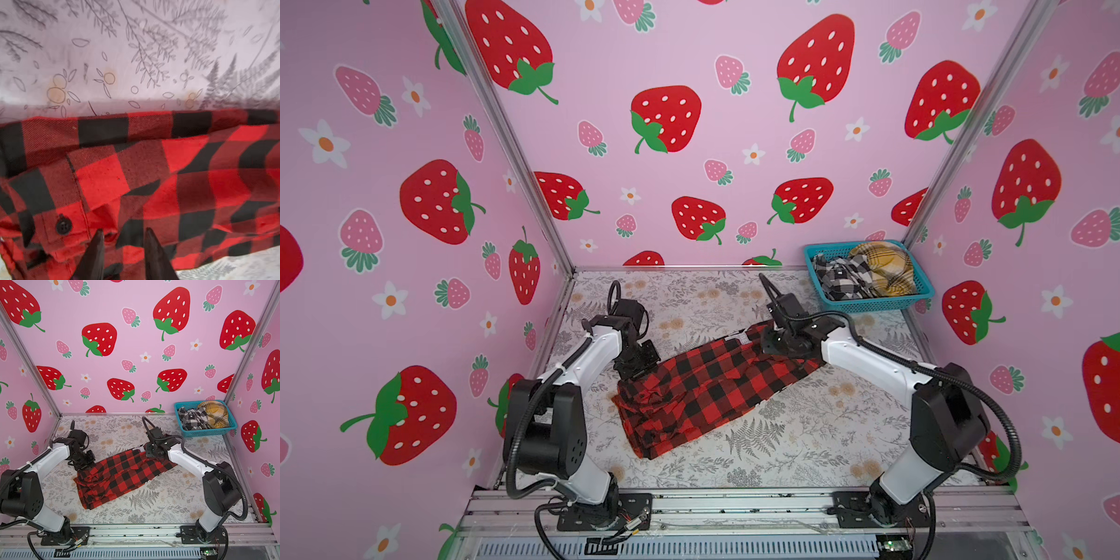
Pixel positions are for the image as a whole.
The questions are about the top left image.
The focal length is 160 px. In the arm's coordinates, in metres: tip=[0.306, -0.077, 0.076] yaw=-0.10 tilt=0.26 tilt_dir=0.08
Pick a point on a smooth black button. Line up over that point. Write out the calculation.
Smooth black button: at (64, 224)
Spot straight below the gripper: (113, 188)
Offset right in the image ≈ -0.042 m
Offset up in the image ≈ -0.024 m
Image right, in the arm's axes = (cos(yaw), sin(yaw)) = (cos(-0.10), sin(-0.10)) = (0.995, -0.100)
Image up, in the arm's axes = (-sin(yaw), cos(yaw)) = (0.100, 0.995)
Move = offset right × image right + offset up × image up = -0.042 × (0.995, -0.100) + (-0.024) × (0.100, 0.995) = (-0.044, -0.020) m
Target = tip + move = (0.306, -0.077) + (-0.044, -0.020) = (0.262, -0.097) m
Length of the move = √((-0.044)² + (-0.020)²) = 0.048 m
Lined up to begin with (within 0.02 m)? 0.048 ≥ 0.02, so no
